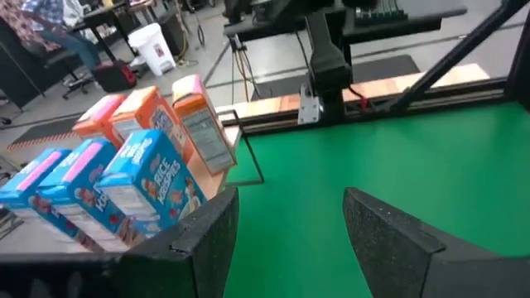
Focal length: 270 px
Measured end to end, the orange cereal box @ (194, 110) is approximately 13.9 centimetres.
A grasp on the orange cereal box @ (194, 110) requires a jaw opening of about 4.3 centimetres.
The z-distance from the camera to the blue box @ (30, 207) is 27.0 centimetres.
